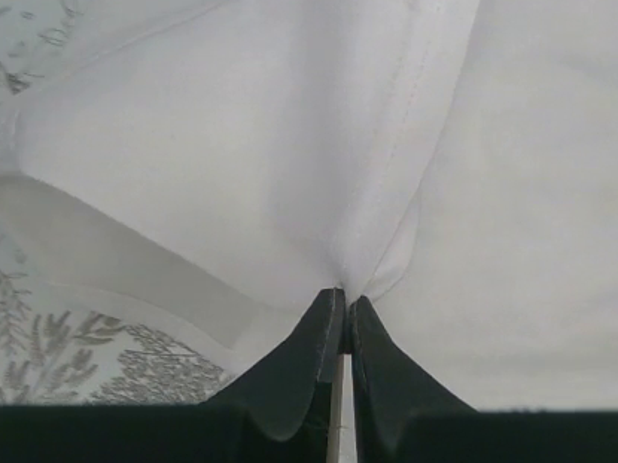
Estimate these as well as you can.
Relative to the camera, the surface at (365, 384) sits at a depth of 8.7cm.
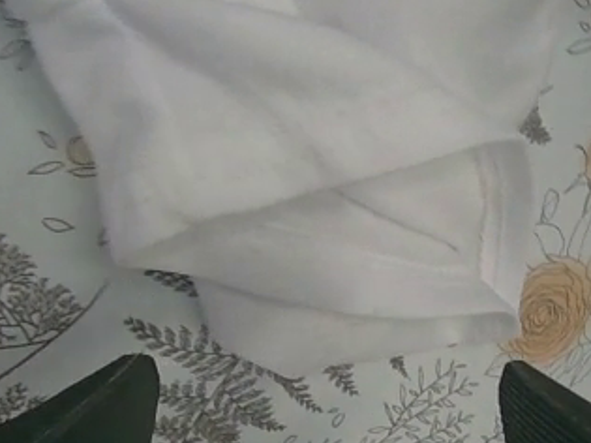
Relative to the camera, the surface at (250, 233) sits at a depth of 17.2cm.
